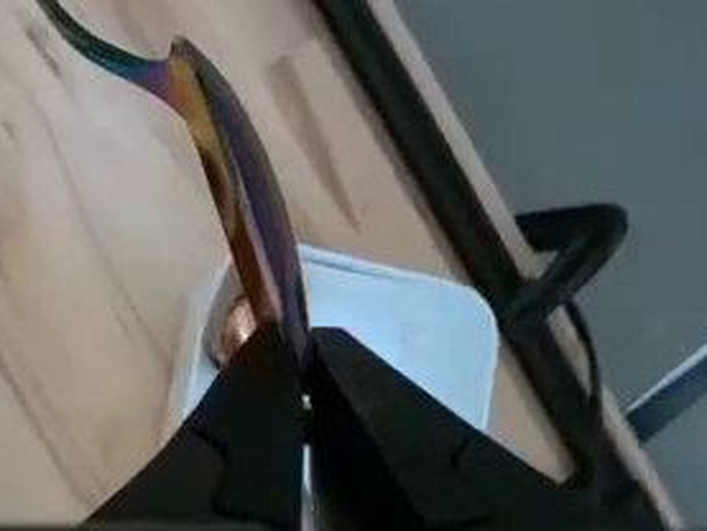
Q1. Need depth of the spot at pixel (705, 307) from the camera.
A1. around 173.4 cm

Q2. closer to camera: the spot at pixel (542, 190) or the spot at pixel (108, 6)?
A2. the spot at pixel (108, 6)

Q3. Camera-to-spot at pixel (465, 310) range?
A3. around 39.9 cm

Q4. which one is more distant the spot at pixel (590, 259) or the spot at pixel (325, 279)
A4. the spot at pixel (590, 259)

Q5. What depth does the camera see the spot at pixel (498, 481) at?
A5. around 6.8 cm

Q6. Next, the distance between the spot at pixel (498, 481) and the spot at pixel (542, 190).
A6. around 156.5 cm

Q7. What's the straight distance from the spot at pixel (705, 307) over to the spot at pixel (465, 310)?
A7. around 147.5 cm

